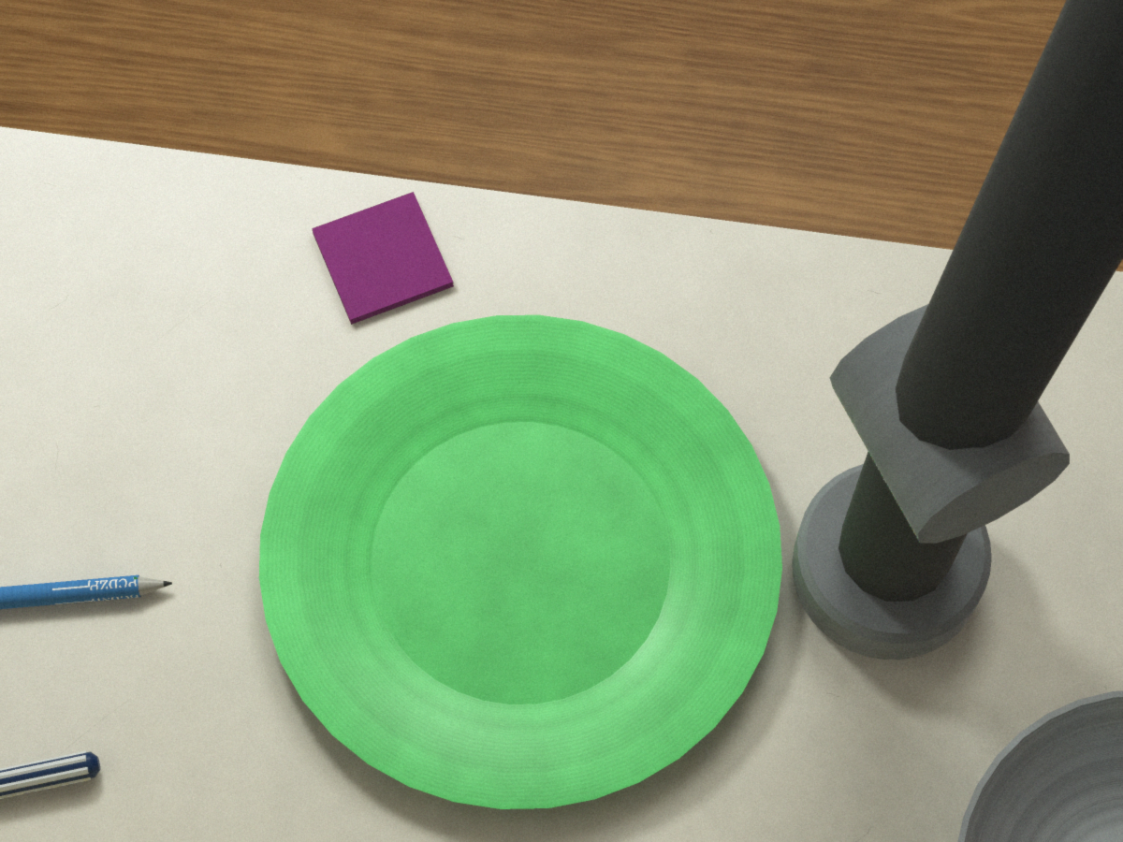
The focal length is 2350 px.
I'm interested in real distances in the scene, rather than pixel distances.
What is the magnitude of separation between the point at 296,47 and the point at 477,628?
1.015 meters

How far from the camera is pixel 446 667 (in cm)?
116.7

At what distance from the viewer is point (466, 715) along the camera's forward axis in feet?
3.786

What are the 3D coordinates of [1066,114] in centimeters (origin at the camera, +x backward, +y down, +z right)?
(-74.8, -9.8, 16.1)

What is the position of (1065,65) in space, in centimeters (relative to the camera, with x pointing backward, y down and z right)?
(-73.5, -11.1, 15.8)

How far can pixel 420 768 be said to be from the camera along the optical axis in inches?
44.70

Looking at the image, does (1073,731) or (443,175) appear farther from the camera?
(443,175)

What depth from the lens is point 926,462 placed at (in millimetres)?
973

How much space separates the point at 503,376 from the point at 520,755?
202 mm

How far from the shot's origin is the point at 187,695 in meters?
1.164

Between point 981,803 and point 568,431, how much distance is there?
283mm

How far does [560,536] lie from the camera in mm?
1193

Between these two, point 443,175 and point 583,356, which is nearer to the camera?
point 583,356

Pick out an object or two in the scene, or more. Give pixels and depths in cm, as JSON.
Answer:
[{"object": "plate", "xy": [520, 561], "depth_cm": 118.8}]

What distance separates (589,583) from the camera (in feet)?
3.884

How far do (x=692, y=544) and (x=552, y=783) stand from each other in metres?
0.144

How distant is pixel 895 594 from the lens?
113.9 centimetres

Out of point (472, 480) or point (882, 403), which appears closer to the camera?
point (882, 403)
